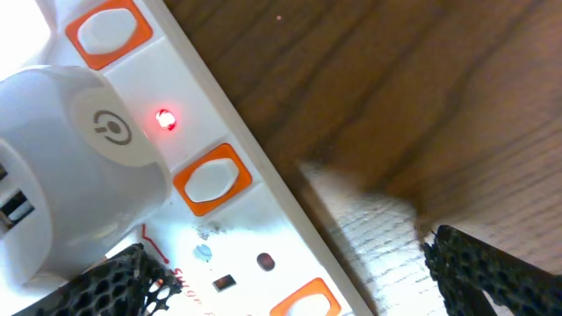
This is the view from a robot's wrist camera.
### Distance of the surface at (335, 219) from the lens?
About 4.3 inches

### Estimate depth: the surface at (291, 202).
About 3.9 inches

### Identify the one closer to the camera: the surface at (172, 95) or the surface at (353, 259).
The surface at (172, 95)

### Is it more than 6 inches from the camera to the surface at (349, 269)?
No

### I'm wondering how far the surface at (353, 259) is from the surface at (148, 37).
About 4.1 inches

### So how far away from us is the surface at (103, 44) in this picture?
About 3.3 inches

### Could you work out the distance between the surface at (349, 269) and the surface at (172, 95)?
About 3.6 inches

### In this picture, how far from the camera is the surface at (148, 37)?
About 3.3 inches

